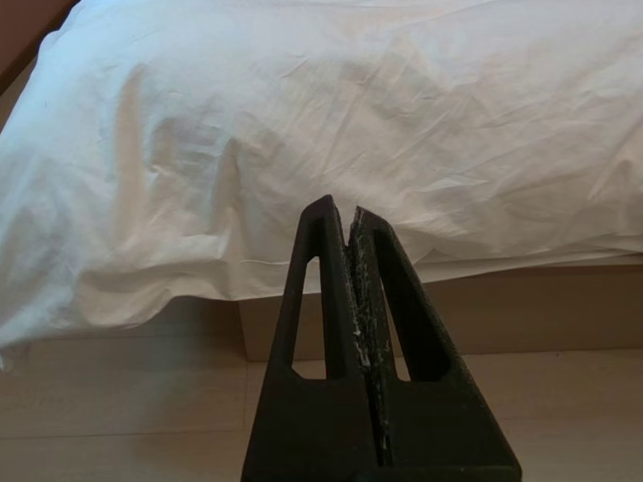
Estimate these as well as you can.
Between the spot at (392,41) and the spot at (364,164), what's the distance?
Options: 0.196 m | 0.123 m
0.123 m
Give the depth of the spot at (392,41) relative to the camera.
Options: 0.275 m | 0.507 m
0.507 m
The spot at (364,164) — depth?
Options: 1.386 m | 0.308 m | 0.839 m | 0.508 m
0.508 m
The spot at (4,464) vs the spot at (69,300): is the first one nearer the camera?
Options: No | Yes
No
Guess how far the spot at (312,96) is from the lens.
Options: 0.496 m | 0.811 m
0.496 m
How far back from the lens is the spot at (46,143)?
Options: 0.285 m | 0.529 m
0.529 m
